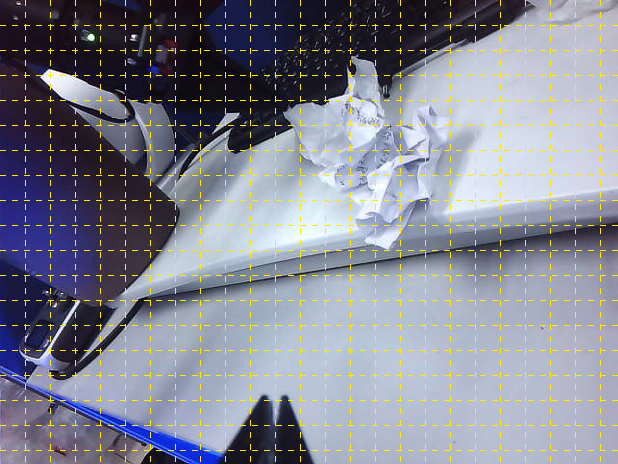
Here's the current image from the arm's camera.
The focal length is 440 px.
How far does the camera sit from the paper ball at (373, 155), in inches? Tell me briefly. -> That's 10.1 inches.
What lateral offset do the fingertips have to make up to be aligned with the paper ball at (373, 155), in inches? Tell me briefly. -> Best guess: 1.6 inches right.
